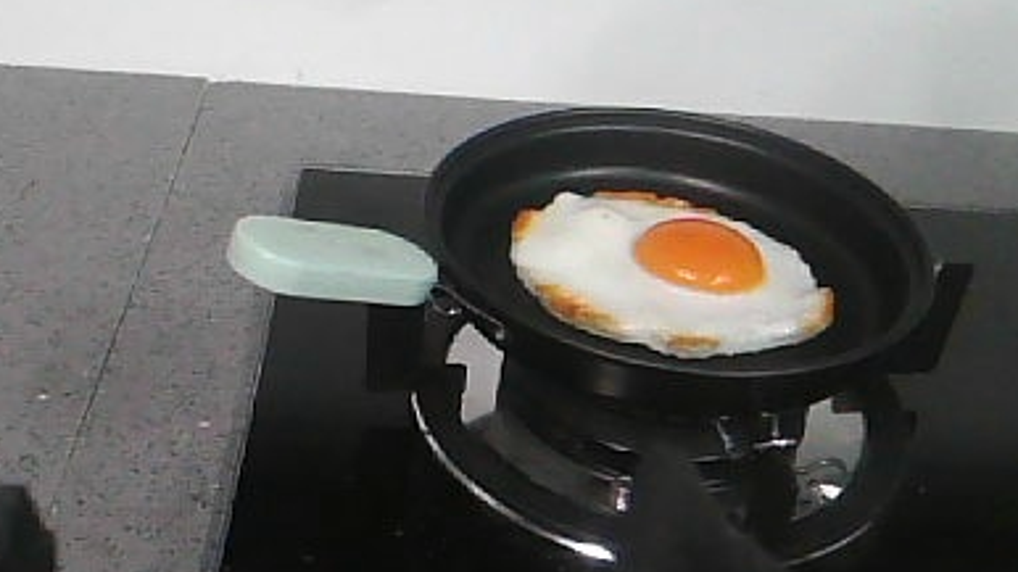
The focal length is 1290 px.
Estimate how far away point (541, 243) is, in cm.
44.2
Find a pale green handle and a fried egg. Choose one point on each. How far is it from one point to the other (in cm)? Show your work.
Pale green handle: pixel (294, 257), depth ≈ 34.7 cm
Fried egg: pixel (634, 267), depth ≈ 42.9 cm
Offset across the image ≈ 10.9 cm
Depth offset = 42.9 - 34.7 = 8.2 cm
Total distance = sqrt(offset across the image^2 + depth offset^2) = sqrt(10.9^2 + 8.2^2) = 13.6 cm
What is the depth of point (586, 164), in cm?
49.3
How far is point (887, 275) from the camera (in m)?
0.420
